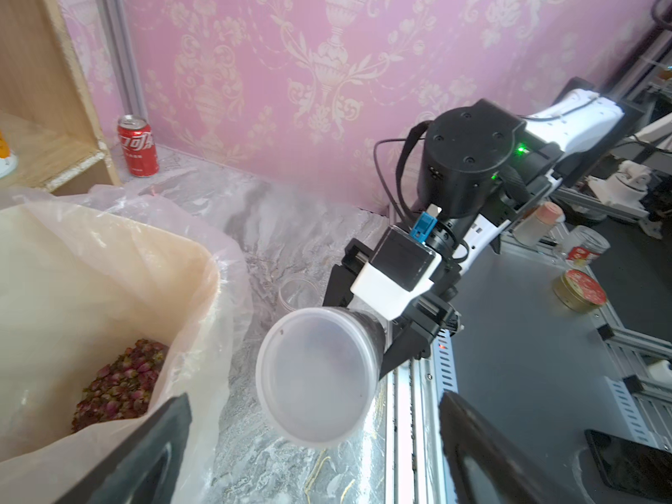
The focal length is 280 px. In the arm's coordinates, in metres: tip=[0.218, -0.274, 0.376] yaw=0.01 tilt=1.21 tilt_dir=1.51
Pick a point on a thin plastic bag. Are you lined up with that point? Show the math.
Thin plastic bag: at (53, 279)
Going straight down, the gripper lands at: (298, 433)
Offset right in the picture ≈ -0.236 m
Offset up in the picture ≈ 0.145 m
Picture right, in the arm's axes = (cos(yaw), sin(yaw)) = (cos(0.01), sin(0.01)) = (1.000, 0.010)
Picture up, in the arm's axes = (-sin(yaw), cos(yaw)) = (-0.010, 1.000)
Move = offset right * picture right + offset up * picture up = -0.236 * (1.000, 0.010) + 0.145 * (-0.010, 1.000) = (-0.237, 0.143) m
New position = tip + move = (0.218, -0.274) + (-0.237, 0.143) = (-0.019, -0.131) m
Length of the move = sqrt((-0.237)^2 + 0.143^2) = 0.277 m
Lined up (within 0.02 m)? 0.277 >= 0.02, so no
